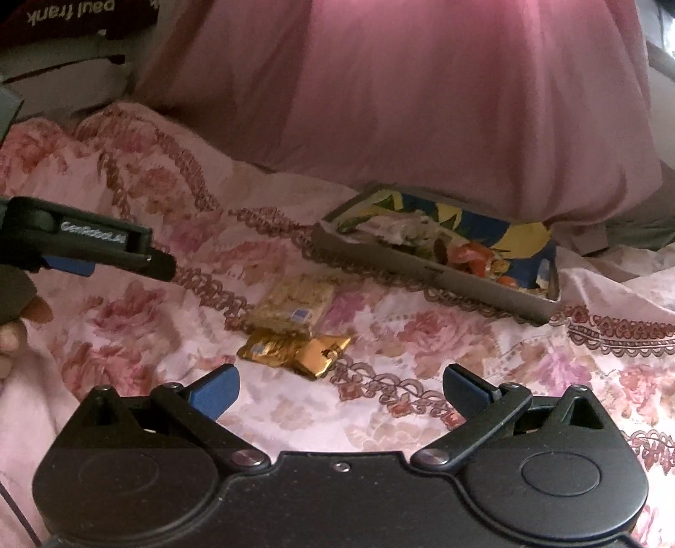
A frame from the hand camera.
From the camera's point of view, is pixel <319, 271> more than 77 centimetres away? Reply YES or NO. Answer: NO
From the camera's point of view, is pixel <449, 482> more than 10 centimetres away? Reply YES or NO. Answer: NO
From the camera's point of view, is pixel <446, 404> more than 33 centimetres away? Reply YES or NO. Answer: NO
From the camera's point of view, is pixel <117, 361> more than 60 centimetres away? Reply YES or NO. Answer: NO
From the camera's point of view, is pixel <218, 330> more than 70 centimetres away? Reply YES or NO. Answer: NO
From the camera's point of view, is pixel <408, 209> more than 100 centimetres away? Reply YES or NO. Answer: NO
